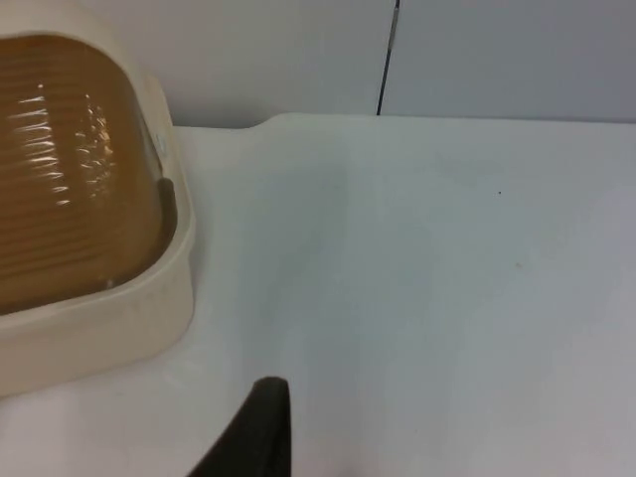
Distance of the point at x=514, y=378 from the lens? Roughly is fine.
0.54 m
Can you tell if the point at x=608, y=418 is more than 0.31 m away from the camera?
yes
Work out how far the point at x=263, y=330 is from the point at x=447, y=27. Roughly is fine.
0.36 m
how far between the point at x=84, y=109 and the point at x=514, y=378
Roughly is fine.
0.41 m
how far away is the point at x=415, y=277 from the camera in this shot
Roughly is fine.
0.60 m
